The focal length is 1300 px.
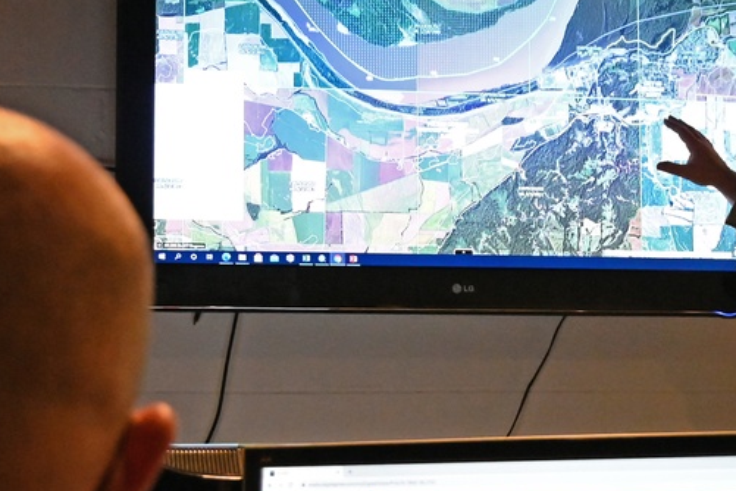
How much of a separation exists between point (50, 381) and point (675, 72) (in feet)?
8.25

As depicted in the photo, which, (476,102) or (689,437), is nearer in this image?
(689,437)

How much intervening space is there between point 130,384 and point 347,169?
7.17 ft

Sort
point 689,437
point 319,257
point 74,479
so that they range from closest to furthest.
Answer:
point 74,479 → point 689,437 → point 319,257

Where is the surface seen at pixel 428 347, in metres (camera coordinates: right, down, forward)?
(0.14, 0.24, 3.07)

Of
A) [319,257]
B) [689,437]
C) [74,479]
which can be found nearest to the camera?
[74,479]

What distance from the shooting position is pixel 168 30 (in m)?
2.90

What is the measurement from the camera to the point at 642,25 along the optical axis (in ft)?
9.77

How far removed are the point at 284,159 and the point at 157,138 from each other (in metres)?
0.27

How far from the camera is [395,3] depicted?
294 cm

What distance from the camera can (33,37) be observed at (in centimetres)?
310

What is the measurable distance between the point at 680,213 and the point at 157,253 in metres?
1.17

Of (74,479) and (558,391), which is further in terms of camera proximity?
(558,391)

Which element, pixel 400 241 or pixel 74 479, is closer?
pixel 74 479

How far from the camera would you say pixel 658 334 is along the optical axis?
310 centimetres

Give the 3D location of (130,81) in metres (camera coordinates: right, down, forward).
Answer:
(-0.50, -0.35, 2.87)

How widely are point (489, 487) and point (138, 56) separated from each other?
1.99 metres

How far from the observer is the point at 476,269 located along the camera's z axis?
290 centimetres

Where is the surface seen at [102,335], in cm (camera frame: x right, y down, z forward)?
(-14, 5, 69)

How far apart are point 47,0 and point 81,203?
2520mm

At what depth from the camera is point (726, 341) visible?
10.2 feet

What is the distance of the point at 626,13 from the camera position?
2981mm

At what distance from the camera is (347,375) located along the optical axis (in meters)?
3.05
